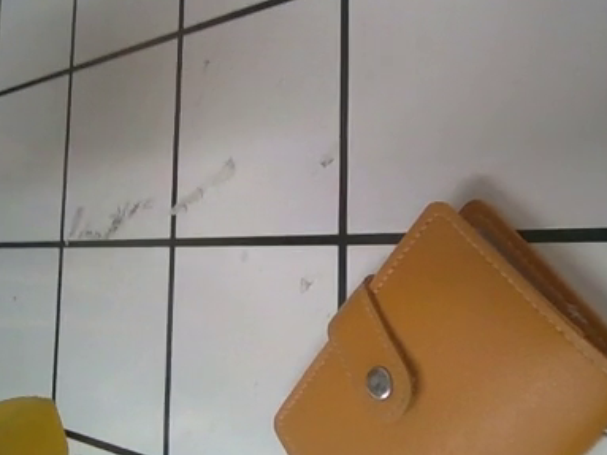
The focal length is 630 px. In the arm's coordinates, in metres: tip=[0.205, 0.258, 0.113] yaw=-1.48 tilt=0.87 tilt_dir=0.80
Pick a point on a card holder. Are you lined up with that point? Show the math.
Card holder: at (466, 379)
Spot straight below the gripper: (570, 368)
Offset right in the picture: about -0.029 m
Offset up in the picture: about -0.004 m
Picture right, in the arm's axes = (cos(yaw), sin(yaw)) = (cos(-1.48), sin(-1.48)) = (0.091, -0.996)
Picture up, in the arm's axes = (-sin(yaw), cos(yaw)) = (0.996, 0.091)
Move = offset right * picture right + offset up * picture up = -0.029 * (0.091, -0.996) + (-0.004) * (0.996, 0.091) = (-0.007, 0.029) m
New position = tip + move = (0.205, 0.258) + (-0.007, 0.029) = (0.198, 0.287) m
Distance to move = sqrt((-0.007)^2 + 0.029^2) = 0.030 m
Lined up (within 0.02 m)? 0.030 >= 0.02, so no
